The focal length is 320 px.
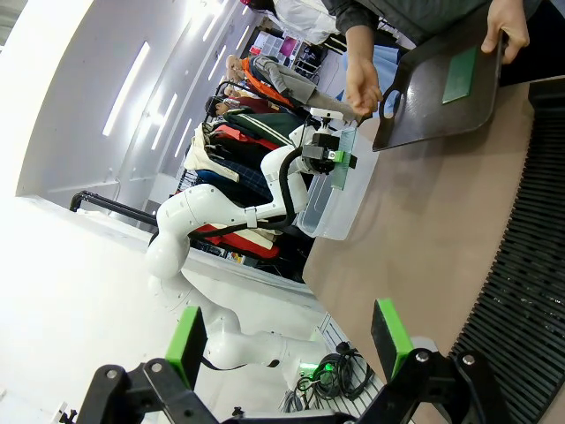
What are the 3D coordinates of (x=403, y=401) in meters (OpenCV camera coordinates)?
(0.038, 0.054, 0.081)

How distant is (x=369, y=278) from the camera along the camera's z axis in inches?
26.91

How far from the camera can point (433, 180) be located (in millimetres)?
562

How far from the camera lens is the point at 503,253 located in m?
0.351

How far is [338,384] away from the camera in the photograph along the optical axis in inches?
23.97

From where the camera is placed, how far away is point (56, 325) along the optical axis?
3.149ft

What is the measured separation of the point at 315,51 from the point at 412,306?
4976 mm

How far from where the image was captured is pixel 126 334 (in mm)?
1002

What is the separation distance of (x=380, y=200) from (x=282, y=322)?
1.856 ft

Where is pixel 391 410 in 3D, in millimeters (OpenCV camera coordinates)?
(33, 54, 77)

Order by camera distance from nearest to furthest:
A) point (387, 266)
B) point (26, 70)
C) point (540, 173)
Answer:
point (540, 173)
point (387, 266)
point (26, 70)

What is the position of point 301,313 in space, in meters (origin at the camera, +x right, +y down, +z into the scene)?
(0.081, 0.313, 1.076)

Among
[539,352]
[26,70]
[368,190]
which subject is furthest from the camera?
[26,70]

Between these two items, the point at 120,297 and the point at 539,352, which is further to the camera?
the point at 120,297

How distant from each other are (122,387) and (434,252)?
523 millimetres

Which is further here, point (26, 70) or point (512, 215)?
point (26, 70)

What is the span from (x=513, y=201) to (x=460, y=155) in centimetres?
17.1

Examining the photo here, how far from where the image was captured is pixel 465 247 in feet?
1.417

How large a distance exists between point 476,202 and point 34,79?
1.954m

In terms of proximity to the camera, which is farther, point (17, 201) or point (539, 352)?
point (17, 201)

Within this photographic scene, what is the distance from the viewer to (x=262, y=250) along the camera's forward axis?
4.916 ft

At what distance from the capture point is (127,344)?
39.33 inches

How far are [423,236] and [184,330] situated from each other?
1.721 ft
